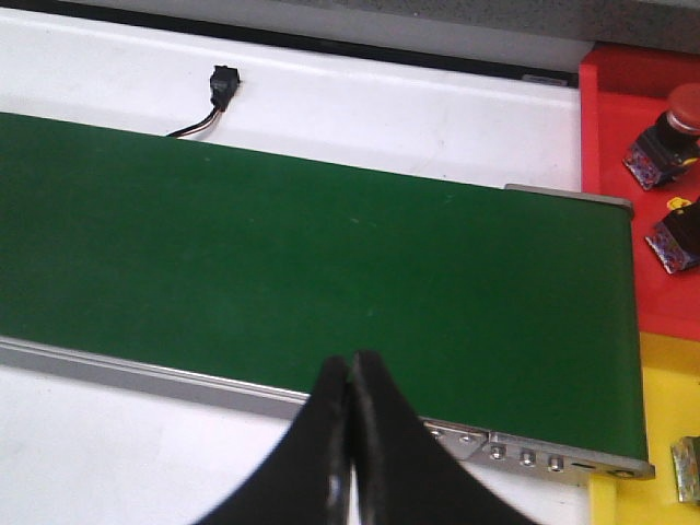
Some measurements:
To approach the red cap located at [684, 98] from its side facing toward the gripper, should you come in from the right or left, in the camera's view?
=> left
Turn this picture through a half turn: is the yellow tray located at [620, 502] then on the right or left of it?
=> left
